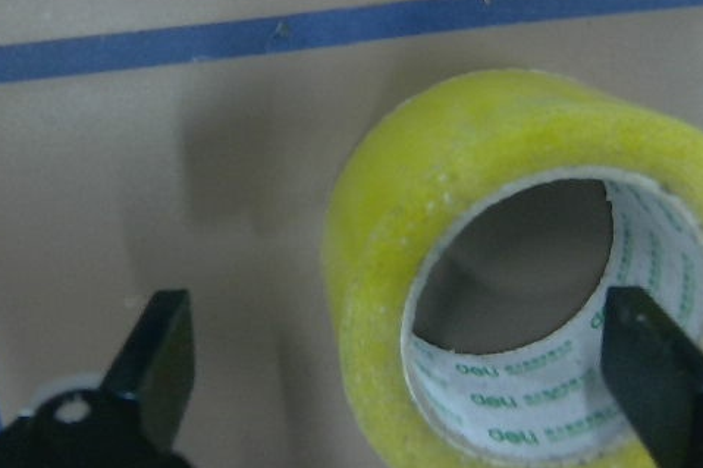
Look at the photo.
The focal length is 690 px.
Suppose you drive the end effector forward by 60 mm. Would you still come up short of the roll? Yes or no?
Answer:
No
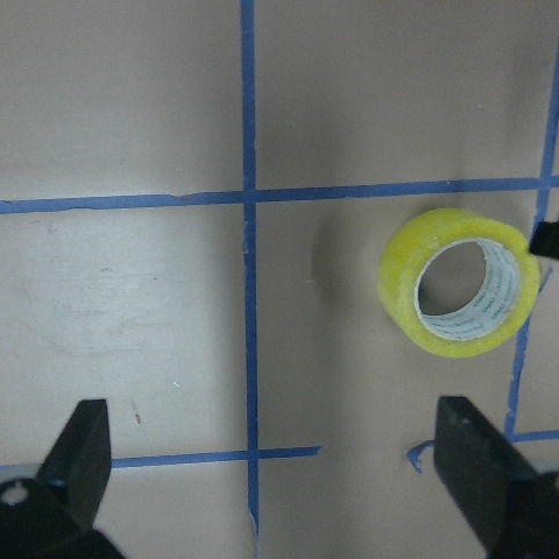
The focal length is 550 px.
Suppose you drive the end effector forward by 120 mm. Would you still come up short of the roll at pixel (464, 332)? Yes or no?
Answer:
Yes
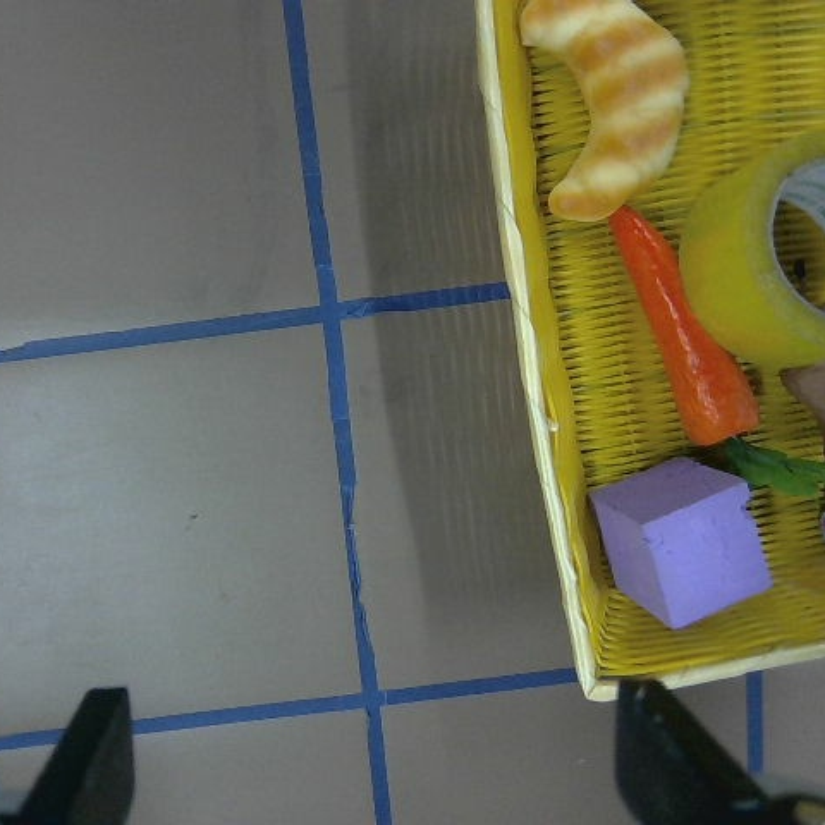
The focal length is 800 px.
Suppose you drive the end effector forward by 100 mm. Would you still come up short of the roll? Yes or no?
Answer:
Yes
